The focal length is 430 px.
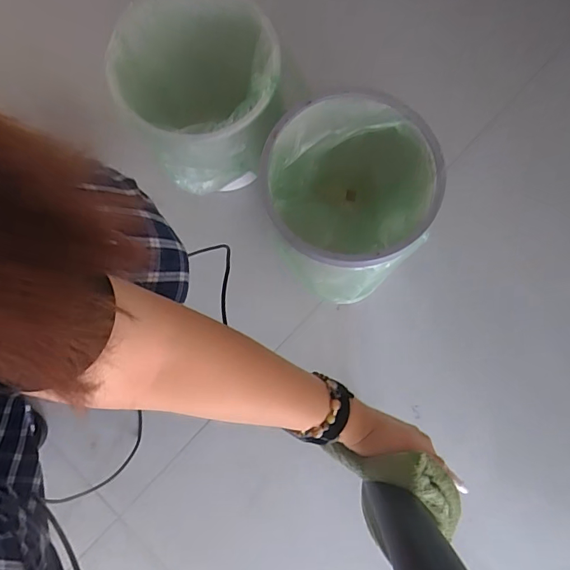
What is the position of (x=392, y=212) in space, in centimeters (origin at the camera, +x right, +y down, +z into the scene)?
(12.5, -8.4, 50.4)

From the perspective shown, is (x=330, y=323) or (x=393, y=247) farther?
(x=330, y=323)

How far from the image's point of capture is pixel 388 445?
0.441m

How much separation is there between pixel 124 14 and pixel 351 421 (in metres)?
0.540

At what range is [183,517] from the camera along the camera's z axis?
2.252 feet

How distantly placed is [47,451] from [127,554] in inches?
8.05

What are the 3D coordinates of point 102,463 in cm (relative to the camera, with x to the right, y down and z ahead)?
(-29.3, 28.6, 69.6)

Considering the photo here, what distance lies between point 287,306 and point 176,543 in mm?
415

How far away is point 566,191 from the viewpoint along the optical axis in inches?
29.53

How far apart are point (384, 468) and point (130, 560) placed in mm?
490

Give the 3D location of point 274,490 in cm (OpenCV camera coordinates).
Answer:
(-1.7, 32.7, 68.9)

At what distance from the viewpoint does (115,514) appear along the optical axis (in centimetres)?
67.3

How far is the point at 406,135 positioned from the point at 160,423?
54.9cm

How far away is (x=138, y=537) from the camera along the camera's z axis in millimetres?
678

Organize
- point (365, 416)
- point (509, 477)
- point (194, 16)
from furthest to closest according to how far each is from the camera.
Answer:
point (509, 477) → point (194, 16) → point (365, 416)

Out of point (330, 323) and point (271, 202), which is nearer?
point (271, 202)

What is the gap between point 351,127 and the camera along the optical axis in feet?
1.620

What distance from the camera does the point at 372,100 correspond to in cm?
50.1

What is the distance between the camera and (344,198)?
2.349ft

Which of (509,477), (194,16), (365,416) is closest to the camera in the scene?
(365,416)

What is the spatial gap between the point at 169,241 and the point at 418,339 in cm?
46.7

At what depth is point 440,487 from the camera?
41.5cm

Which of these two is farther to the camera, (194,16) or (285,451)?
(285,451)
